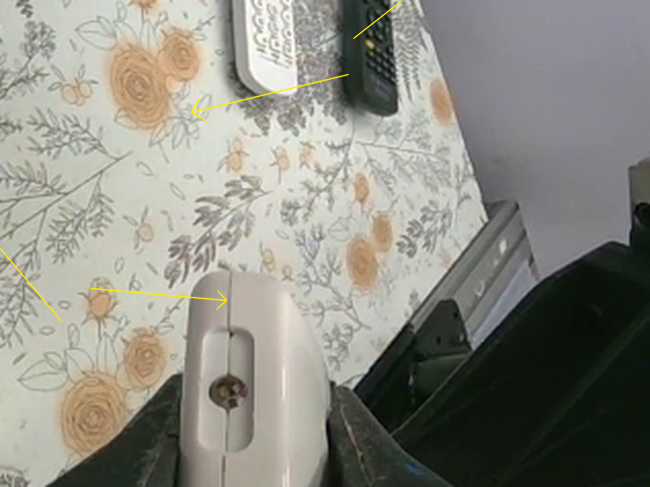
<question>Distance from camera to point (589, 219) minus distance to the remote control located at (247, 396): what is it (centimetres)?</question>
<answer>68.8</answer>
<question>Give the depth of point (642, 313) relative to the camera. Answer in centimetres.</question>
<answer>15.7</answer>
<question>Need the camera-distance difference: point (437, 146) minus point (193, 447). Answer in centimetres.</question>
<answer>60.7</answer>
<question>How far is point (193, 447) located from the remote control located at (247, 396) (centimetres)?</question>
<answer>1.0</answer>
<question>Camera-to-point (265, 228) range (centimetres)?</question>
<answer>48.9</answer>
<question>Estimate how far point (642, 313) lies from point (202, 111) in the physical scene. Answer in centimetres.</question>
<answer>33.9</answer>
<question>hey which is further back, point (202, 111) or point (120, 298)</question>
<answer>point (202, 111)</answer>
